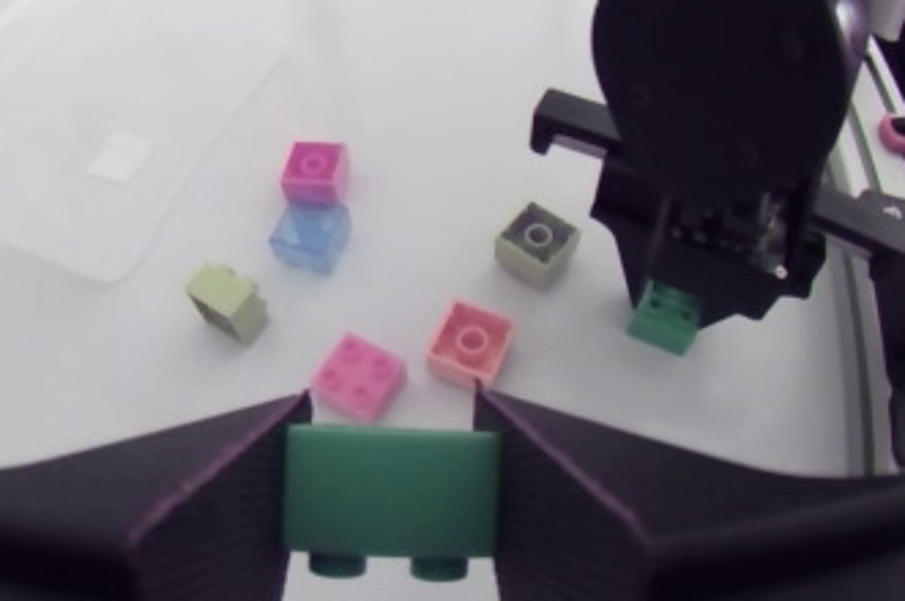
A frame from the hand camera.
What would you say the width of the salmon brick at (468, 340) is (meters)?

0.033 meters

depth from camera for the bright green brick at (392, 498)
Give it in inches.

3.5 inches

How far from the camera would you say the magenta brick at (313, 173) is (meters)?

0.342 meters

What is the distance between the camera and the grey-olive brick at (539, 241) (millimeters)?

311 millimeters

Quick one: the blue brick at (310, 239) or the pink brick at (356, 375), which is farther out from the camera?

The blue brick

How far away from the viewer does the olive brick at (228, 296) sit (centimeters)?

28.4 centimeters

